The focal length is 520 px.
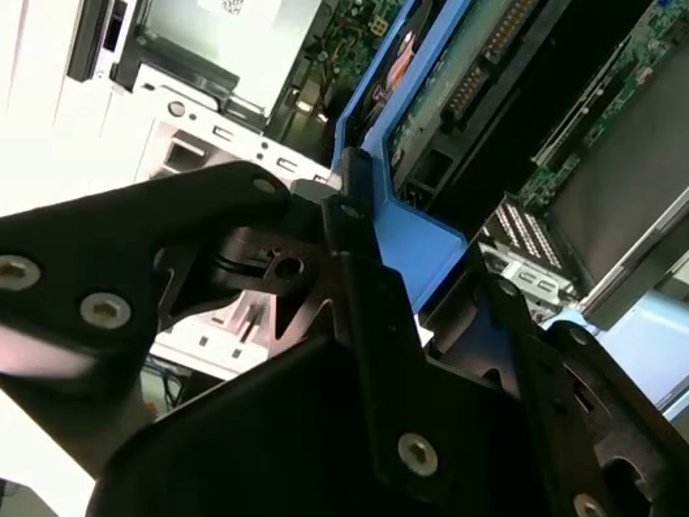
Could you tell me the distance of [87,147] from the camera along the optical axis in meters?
0.471

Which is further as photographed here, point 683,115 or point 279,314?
point 683,115

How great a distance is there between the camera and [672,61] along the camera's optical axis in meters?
0.376

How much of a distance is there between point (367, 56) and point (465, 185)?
299 millimetres

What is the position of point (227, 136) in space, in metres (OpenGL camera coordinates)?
(-0.063, 0.066, -0.278)

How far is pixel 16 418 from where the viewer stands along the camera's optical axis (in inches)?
2.65

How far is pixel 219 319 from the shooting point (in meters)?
0.557

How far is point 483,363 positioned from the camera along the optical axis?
0.109m

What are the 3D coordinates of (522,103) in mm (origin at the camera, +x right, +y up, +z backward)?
(43, 37, -121)

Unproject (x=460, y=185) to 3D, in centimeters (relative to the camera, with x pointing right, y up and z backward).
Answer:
(3.0, 1.9, -13.3)

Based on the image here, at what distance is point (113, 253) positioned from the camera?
78 mm

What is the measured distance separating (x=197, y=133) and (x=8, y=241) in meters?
0.219

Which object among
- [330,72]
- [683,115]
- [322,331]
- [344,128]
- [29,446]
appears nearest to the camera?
[29,446]

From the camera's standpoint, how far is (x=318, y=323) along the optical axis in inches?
3.75

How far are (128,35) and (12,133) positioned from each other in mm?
283

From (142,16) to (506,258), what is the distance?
24.1 centimetres

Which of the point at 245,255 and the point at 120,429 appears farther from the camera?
the point at 245,255

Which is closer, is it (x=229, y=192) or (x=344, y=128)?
(x=229, y=192)

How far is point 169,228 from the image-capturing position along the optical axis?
0.088 meters

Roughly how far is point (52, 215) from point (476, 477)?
0.073 meters

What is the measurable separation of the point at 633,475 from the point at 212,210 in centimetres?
9.5

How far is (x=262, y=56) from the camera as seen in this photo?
269 mm

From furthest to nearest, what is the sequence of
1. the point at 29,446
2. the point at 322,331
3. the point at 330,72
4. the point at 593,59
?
1. the point at 330,72
2. the point at 593,59
3. the point at 322,331
4. the point at 29,446
